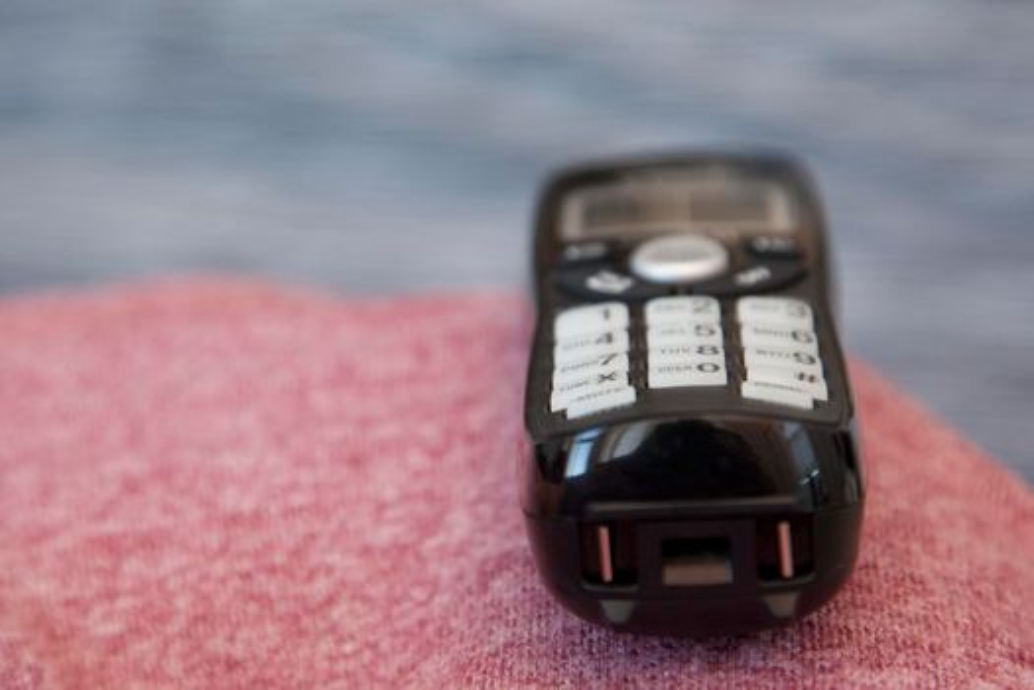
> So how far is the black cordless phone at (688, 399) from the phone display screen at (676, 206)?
93 mm
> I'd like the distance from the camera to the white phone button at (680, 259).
360 mm
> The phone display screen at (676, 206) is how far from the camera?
395 mm
